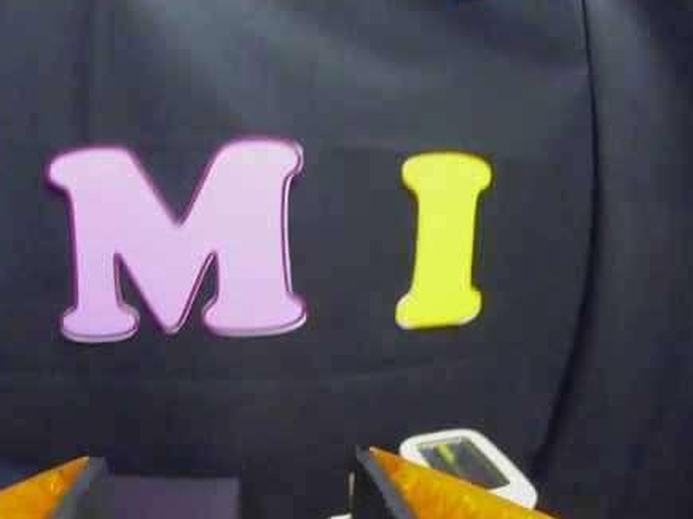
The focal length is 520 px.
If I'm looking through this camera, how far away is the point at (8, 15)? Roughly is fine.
around 60 cm
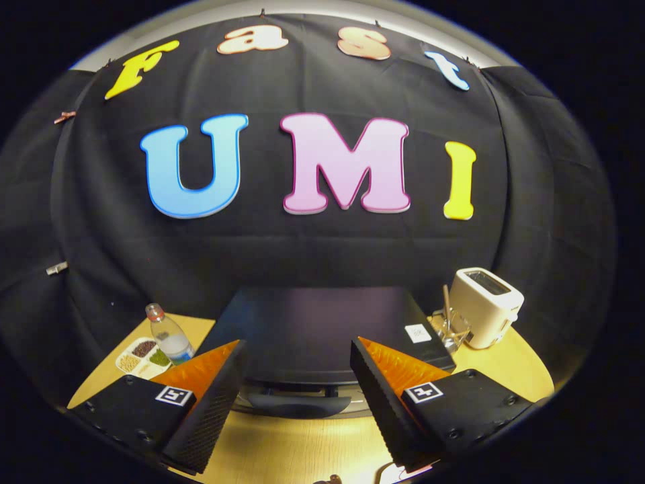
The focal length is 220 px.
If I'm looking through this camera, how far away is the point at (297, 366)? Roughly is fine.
around 21 cm
